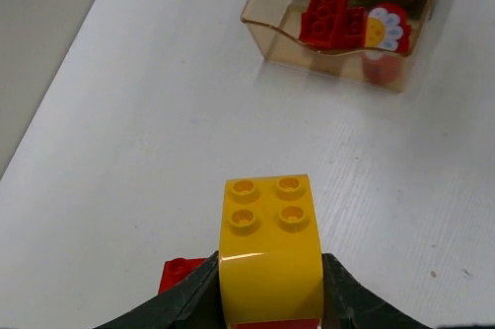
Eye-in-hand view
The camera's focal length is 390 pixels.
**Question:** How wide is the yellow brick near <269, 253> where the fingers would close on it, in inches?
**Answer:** around 1.2 in

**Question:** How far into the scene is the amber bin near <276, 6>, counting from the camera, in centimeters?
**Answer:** around 39.3 cm

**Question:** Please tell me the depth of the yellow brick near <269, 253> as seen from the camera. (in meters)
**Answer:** around 0.118 m

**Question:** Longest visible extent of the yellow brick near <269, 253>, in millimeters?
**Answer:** around 52 mm

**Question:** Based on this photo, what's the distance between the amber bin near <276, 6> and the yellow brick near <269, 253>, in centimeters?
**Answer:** around 35.8 cm

